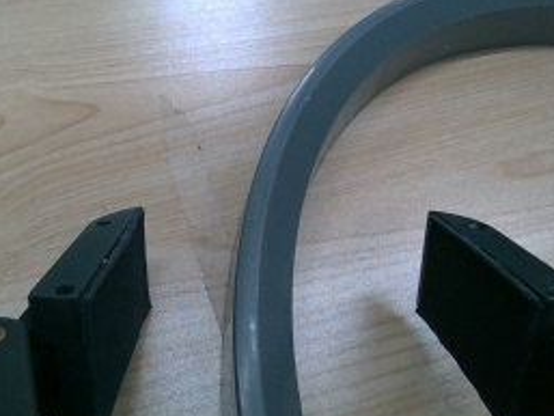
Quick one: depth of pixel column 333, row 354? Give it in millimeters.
105 millimeters.
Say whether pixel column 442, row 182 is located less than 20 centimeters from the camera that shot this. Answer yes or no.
Yes.
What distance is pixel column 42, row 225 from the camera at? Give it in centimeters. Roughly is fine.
11 centimeters.
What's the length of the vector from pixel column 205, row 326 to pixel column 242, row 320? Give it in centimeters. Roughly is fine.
2 centimeters.
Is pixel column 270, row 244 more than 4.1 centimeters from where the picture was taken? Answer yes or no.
Yes.
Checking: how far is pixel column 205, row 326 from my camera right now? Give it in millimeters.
104 millimeters.
